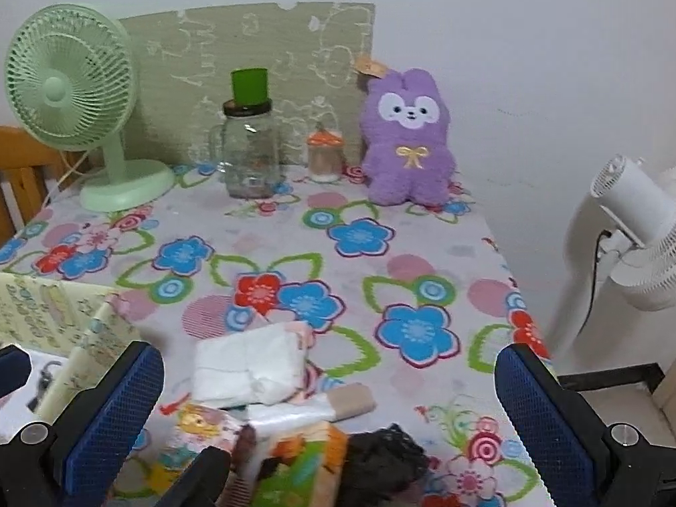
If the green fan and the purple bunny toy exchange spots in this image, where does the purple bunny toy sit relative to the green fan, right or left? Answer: left
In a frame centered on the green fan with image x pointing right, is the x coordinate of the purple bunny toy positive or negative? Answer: positive
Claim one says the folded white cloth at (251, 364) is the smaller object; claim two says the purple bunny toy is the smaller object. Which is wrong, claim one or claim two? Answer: claim two
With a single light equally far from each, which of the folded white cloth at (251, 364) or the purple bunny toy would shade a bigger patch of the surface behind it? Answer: the purple bunny toy
